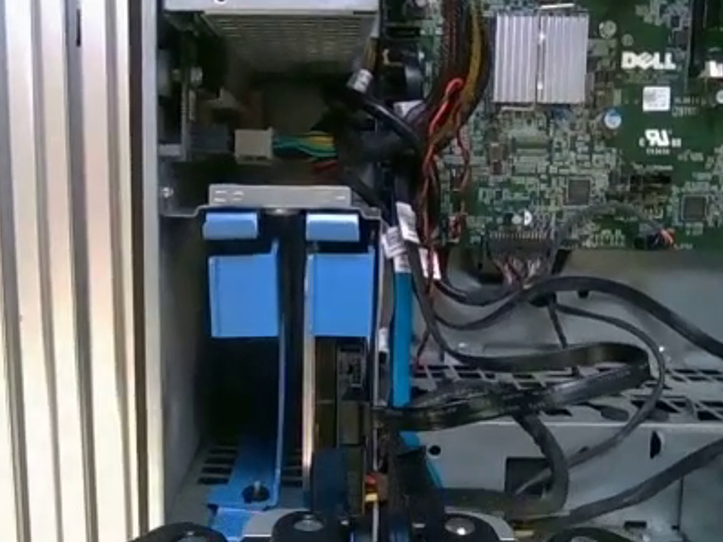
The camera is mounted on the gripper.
Give me the difference in range between pixel (x=219, y=504) and pixel (x=343, y=282), the first being farther. [metres] A rough figure will do. Return JSON.
Answer: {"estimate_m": 0.03}
Depth-wise, which is further back, pixel (x=698, y=253) or pixel (x=356, y=95)? Return JSON.
Answer: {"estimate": "pixel (x=698, y=253)"}
In three-dimensional space, how far apart are pixel (x=356, y=95) and pixel (x=698, y=253) (metres)? A rough figure will do. Return JSON.
Answer: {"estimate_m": 0.21}
